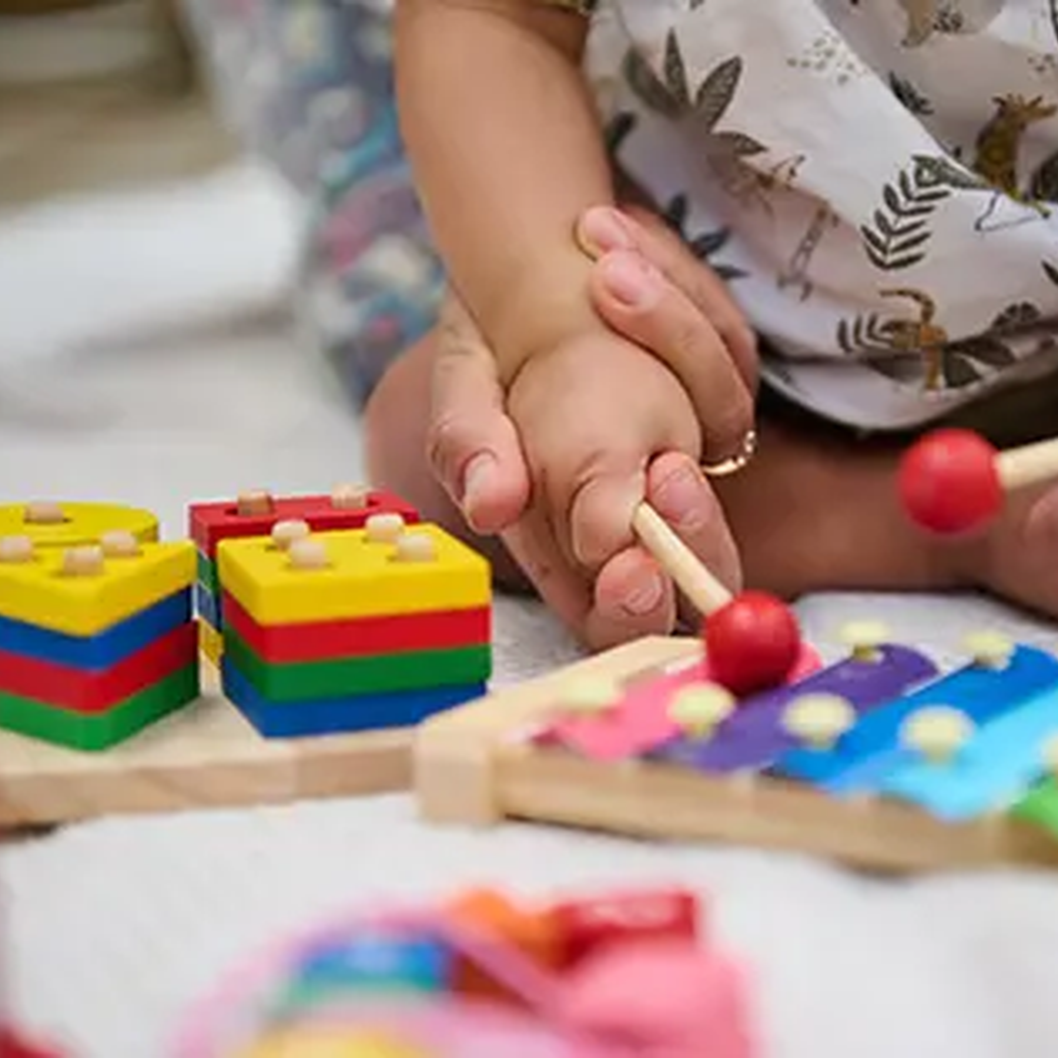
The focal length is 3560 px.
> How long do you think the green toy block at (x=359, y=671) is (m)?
0.06 metres
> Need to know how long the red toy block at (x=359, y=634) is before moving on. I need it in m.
0.06 metres
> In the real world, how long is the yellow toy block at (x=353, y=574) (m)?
0.06 metres
